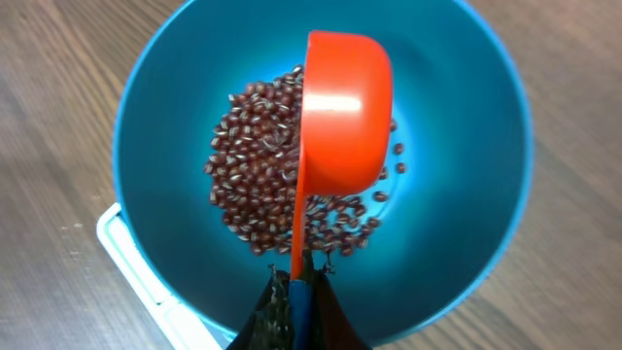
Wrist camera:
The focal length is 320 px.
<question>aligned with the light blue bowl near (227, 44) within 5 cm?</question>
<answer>no</answer>
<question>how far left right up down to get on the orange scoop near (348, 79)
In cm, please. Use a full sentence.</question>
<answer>In its own frame, the gripper should go toward the orange scoop by 1.2 cm right and 5.7 cm up.</answer>
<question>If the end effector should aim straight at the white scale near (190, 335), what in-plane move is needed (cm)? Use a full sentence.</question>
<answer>You point straight at the white scale after moving 7.4 cm left and 10.3 cm down.</answer>
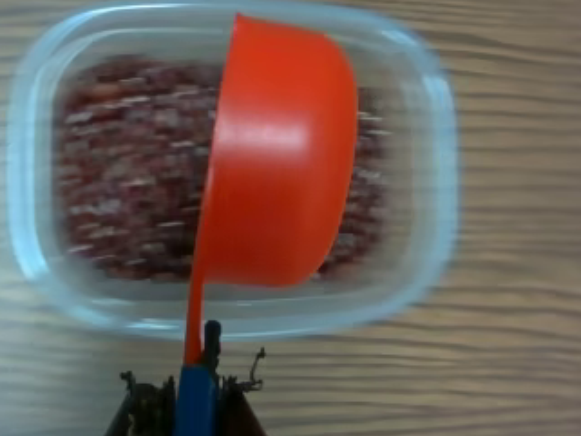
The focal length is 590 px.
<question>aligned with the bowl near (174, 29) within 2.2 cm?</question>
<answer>no</answer>
